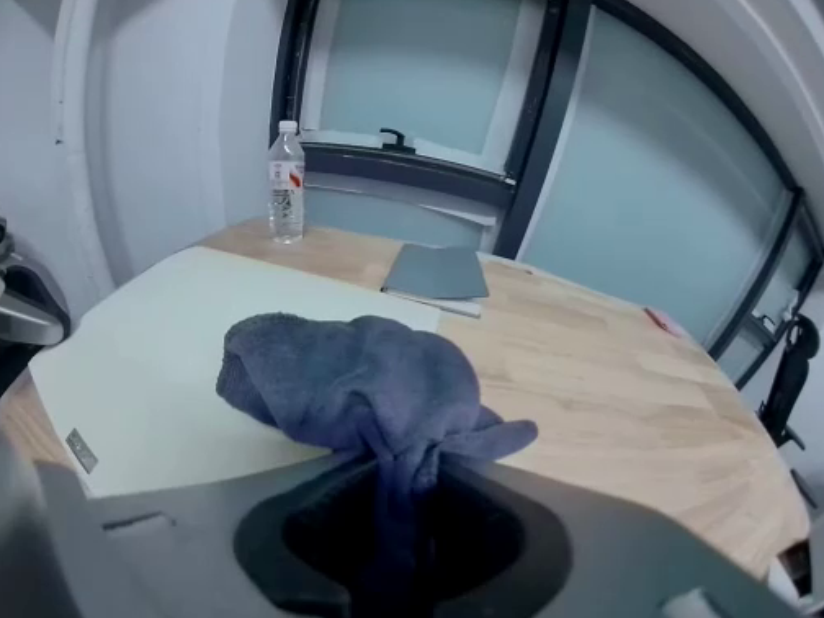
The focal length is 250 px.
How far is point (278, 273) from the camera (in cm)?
23.6
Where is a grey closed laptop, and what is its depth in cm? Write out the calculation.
Position in the image: (437, 273)
Edges: (389, 270), (483, 275)
Span in the image = sqrt((483 - 389)^2 + (275 - 270)^2) = 94 px
Actual span ≈ 15.4 cm
Depth = focal length * actual span / span in the image = 250 * 15.4 / 94 = 41.0 cm
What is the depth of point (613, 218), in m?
0.78
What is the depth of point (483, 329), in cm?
33.0
